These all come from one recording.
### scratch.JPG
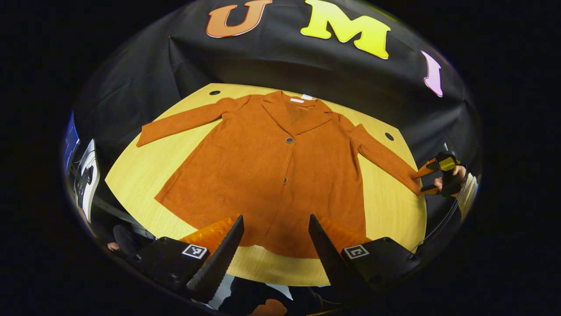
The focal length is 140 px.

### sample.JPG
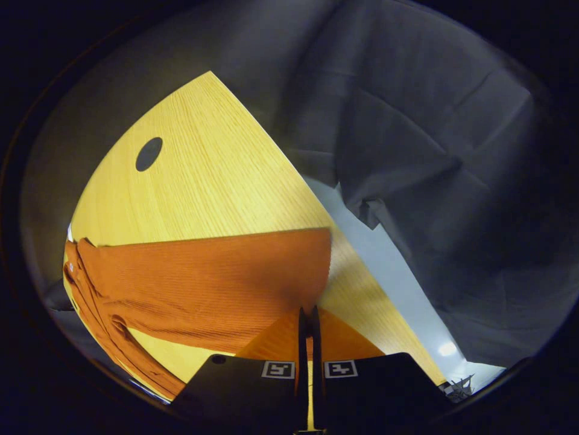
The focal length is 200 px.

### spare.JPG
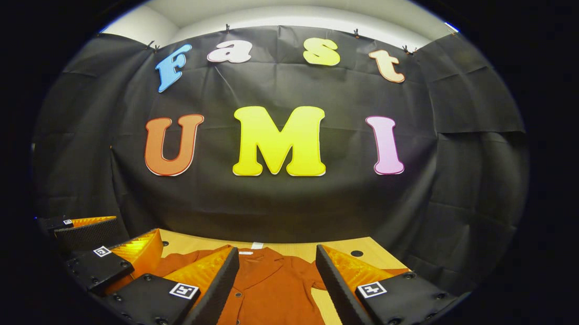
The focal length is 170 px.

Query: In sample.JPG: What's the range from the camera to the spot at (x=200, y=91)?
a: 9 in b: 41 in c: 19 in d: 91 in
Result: a
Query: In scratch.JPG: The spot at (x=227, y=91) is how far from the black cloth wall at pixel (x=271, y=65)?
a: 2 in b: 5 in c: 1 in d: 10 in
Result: d
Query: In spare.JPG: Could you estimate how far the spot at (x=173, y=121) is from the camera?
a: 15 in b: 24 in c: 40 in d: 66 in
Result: b
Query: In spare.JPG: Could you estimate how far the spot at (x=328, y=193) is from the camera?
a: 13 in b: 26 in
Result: b
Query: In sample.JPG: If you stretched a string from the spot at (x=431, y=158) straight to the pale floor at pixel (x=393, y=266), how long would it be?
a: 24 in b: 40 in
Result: a
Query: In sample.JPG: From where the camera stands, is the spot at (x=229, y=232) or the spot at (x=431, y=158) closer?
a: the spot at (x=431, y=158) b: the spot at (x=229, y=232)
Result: b
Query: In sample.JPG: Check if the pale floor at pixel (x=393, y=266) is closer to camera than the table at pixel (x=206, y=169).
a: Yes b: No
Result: b
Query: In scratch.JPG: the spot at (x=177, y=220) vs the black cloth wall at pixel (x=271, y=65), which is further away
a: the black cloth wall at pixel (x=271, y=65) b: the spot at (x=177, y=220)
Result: a
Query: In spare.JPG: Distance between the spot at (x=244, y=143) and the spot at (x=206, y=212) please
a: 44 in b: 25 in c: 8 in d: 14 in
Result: d
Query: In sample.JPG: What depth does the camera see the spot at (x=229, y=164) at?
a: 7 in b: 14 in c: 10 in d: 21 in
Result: a
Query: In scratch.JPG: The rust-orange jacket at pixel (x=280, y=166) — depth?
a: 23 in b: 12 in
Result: b
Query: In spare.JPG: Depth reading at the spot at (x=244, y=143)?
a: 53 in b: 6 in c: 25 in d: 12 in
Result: c
